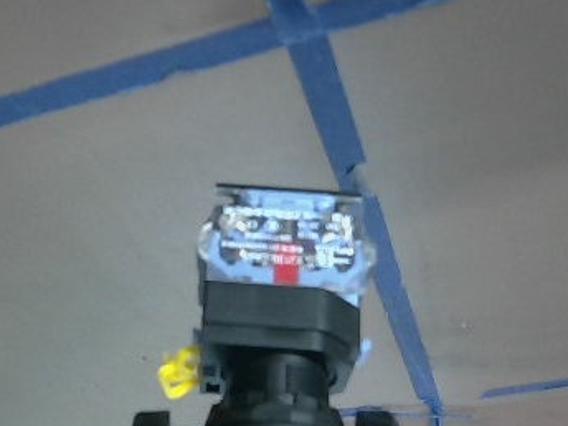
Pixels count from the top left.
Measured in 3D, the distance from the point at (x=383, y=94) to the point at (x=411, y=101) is 8 millimetres.
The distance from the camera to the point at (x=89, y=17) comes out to 175 millimetres.
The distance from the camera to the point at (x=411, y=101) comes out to 205 millimetres.
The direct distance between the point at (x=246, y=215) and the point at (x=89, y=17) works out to 62 millimetres.
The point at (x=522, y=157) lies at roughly 226 millimetres from the camera.
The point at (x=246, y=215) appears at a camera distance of 155 millimetres.
